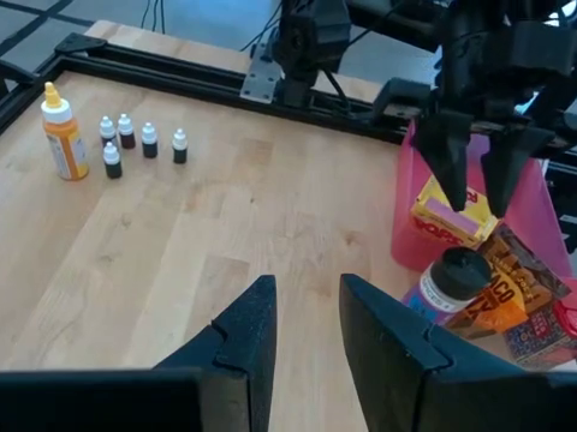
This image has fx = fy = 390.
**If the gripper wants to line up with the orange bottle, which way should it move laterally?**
left

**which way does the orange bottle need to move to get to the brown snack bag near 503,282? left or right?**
right

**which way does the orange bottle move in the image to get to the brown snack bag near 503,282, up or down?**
down

